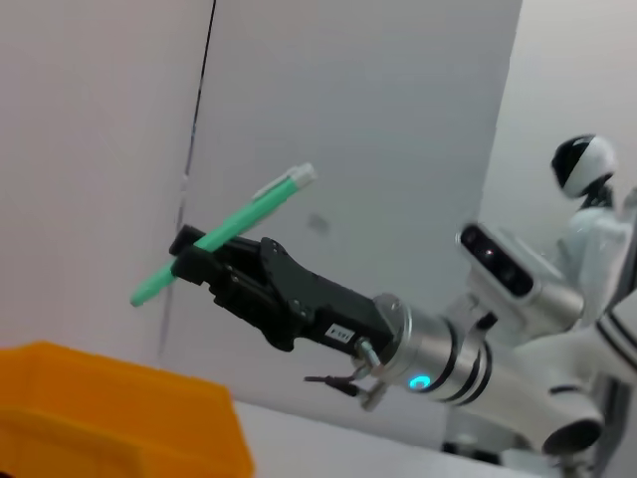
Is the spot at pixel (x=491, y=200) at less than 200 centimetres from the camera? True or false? false
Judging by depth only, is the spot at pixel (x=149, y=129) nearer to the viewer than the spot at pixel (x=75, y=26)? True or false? false
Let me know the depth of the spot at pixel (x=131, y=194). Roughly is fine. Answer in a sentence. By my estimate, the spot at pixel (x=131, y=194) is 73 centimetres from the camera.
